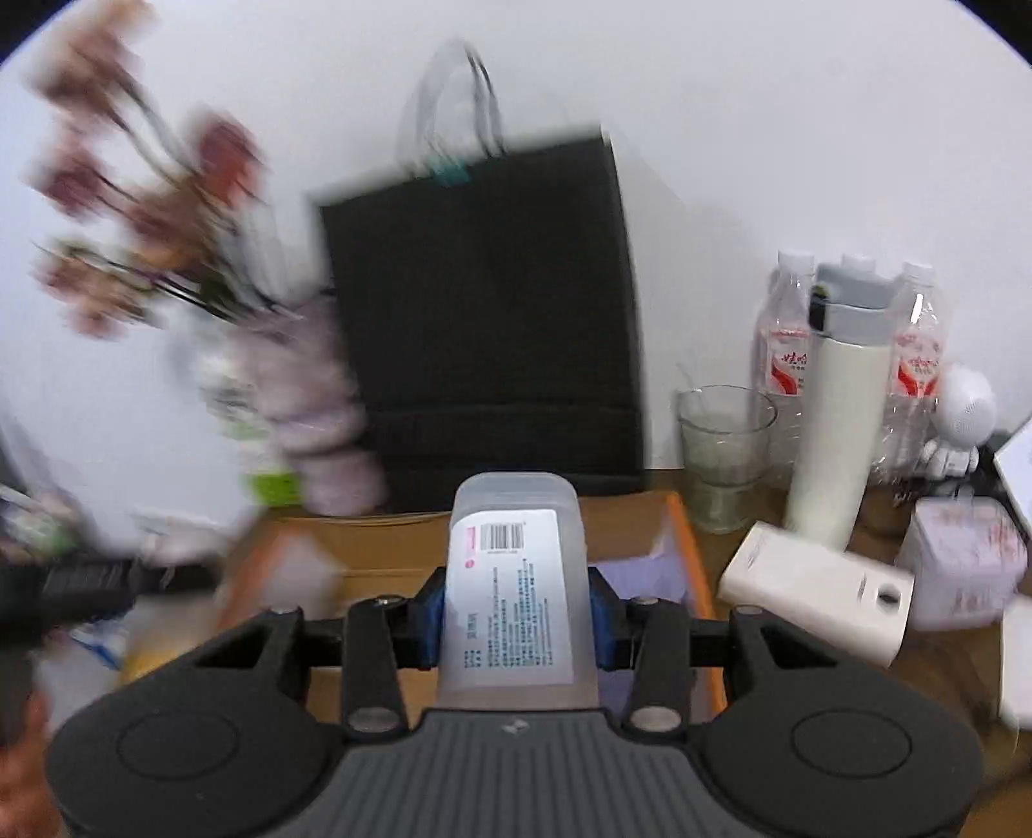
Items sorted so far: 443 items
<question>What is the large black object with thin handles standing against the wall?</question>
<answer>A black shopping bag</answer>
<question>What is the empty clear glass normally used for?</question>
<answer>It is normally used for drinking from.</answer>
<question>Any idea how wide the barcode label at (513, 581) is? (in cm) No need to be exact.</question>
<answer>3</answer>
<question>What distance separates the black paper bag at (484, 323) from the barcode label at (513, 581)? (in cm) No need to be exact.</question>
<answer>28</answer>
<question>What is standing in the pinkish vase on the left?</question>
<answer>Flowers</answer>
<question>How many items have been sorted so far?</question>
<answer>443 items</answer>
